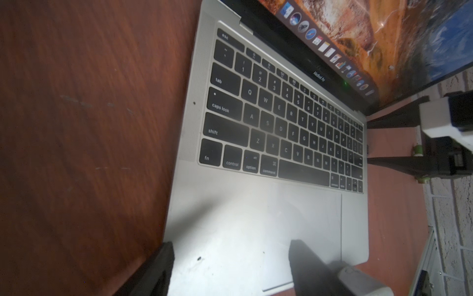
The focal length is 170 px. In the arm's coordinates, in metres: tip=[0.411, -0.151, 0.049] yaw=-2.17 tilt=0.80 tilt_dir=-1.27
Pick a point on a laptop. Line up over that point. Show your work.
Laptop: pixel (230, 218)
Going straight down, the gripper lands at: (212, 233)
Offset right in the image ≈ 0.015 m
Offset up in the image ≈ 0.008 m
Image right, in the arm's axes = (cos(yaw), sin(yaw)) = (cos(-2.17), sin(-2.17)) = (-0.564, -0.826)
Image up, in the arm's axes = (-sin(yaw), cos(yaw)) = (0.826, -0.564)
Move = offset right · image right + offset up · image up = 0.015 · (-0.564, -0.826) + 0.008 · (0.826, -0.564) = (-0.002, -0.017) m
Target = tip + move = (0.411, -0.151) + (-0.002, -0.017) = (0.409, -0.168) m
Distance to move = √((-0.002)² + (-0.017)²) = 0.017 m
Lined up before moving (within 0.02 m)? 0.017 < 0.02, so yes
